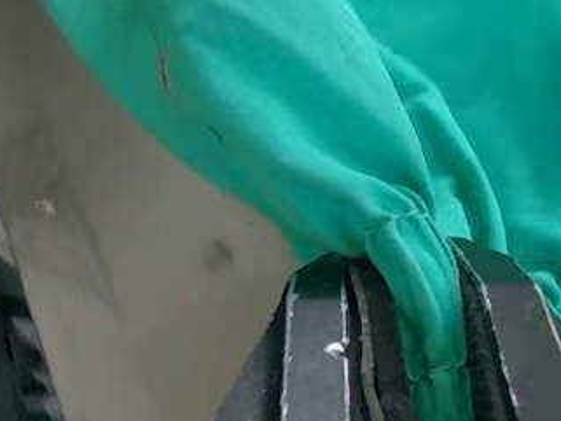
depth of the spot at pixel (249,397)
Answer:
7 centimeters or so.
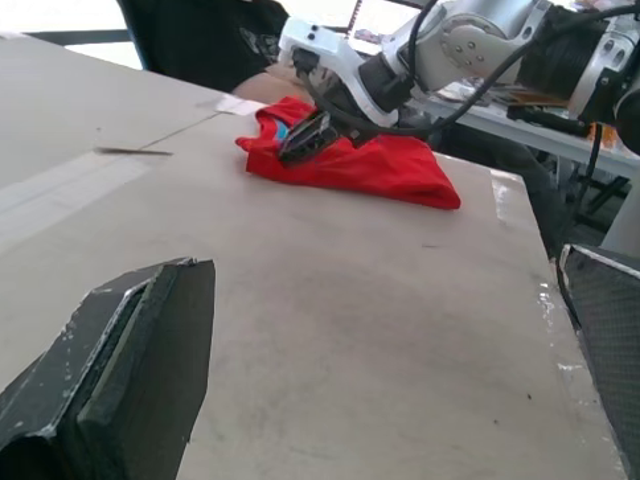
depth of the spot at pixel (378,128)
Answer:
44 centimeters or so.
